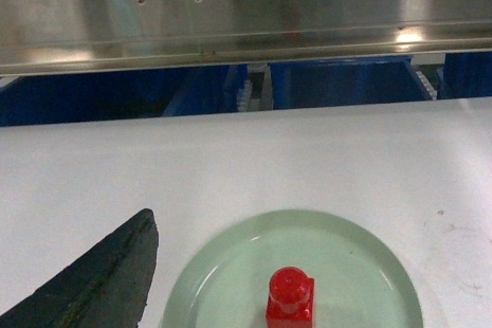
From which side should air be blown at the green plate at (371, 290) to move it away from the photo's middle, left or right? -> left
Moving sideways at a steady speed, the green plate at (371, 290) would exit the picture quickest by heading which way, left or right? -> right
